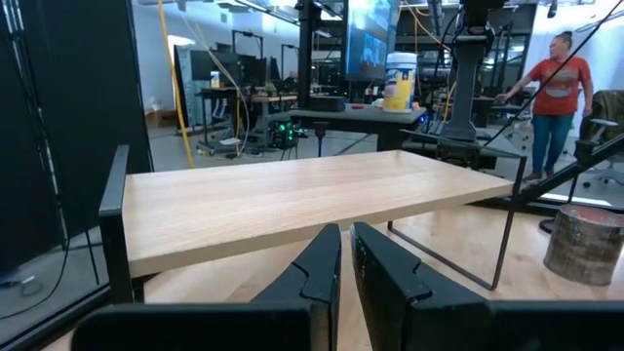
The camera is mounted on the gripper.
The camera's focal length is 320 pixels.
Q1. depth check: the spot at <14, 251> vs the spot at <138, 126>, which is farther
Answer in JSON.
A1. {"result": "spot at <138, 126>"}

Q2. Could you figure out which of the spot at <591, 232> and the spot at <29, 112> is farther away? Answer in JSON.
A2. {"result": "spot at <29, 112>"}

Q3. How far from the camera would you say the spot at <207, 52> is in m? Answer in JSON.
A3. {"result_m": 4.74}

Q4. Tell me the distance between the camera and the spot at <575, 238>. [m] Answer in JSON.
A4. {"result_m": 0.42}

Q5. Estimate how far from the lens the spot at <97, 128> is. [m] Answer in JSON.
A5. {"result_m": 2.24}

